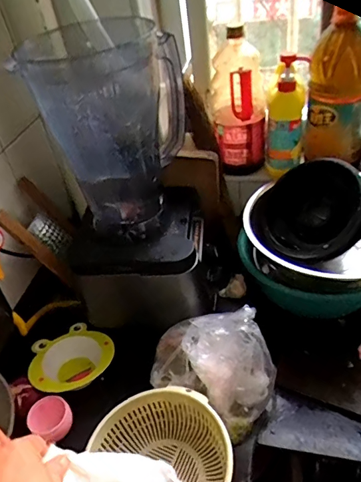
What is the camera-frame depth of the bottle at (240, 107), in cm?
84.4
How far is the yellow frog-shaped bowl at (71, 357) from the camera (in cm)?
77.1
